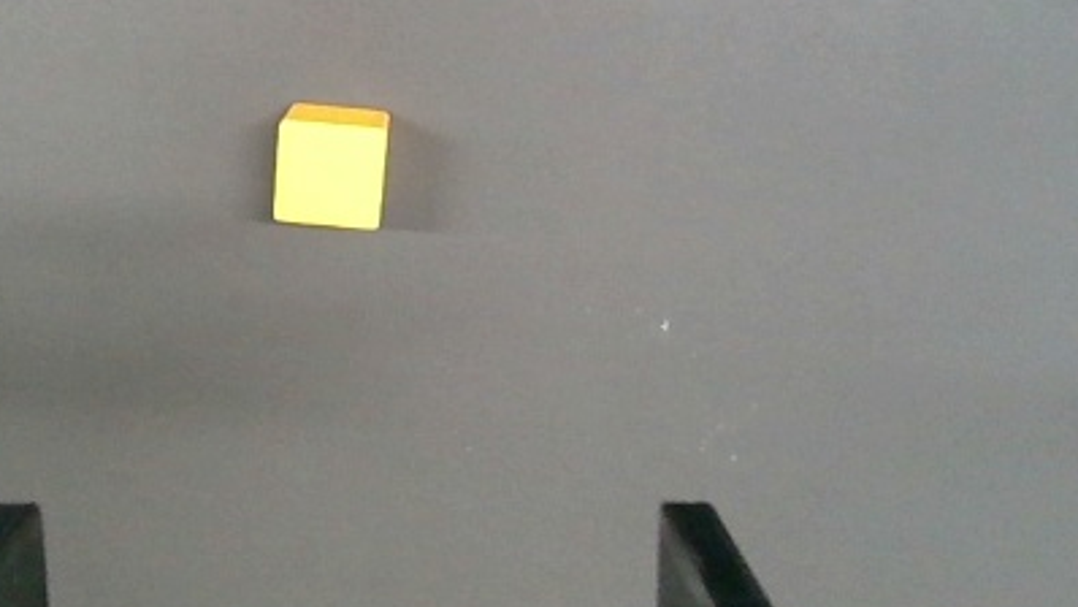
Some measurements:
How far away from the viewer does the yellow block sit?
[A] 111 millimeters
[B] 1058 millimeters
[C] 500 millimeters
[D] 236 millimeters
C

I'm about to grab the yellow block. How wide is it?
[A] 50 millimeters
[B] 98 millimeters
[C] 25 millimeters
[D] 13 millimeters
A

